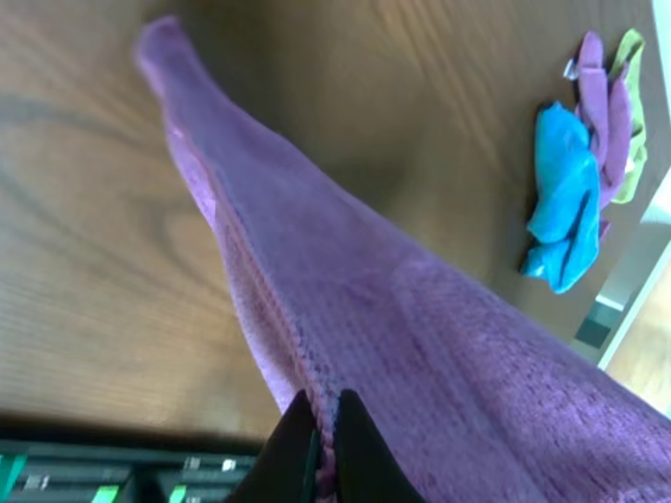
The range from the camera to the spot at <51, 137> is 0.25 m.
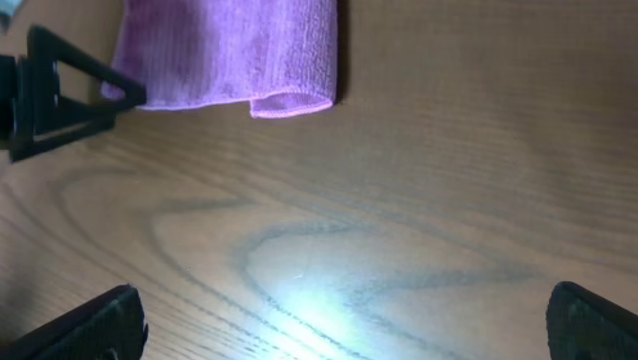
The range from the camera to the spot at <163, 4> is 0.37 m.
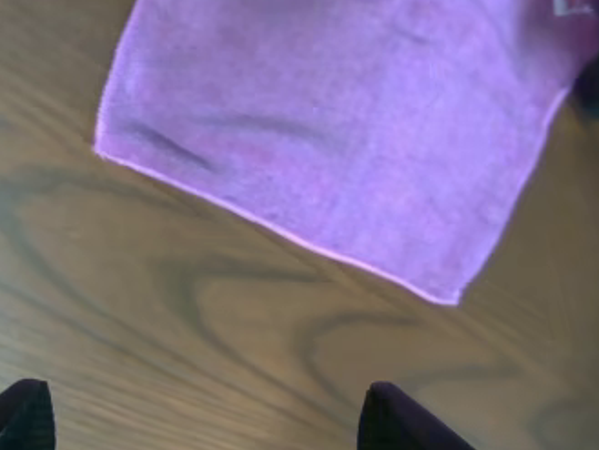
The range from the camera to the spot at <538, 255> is 0.48 m.
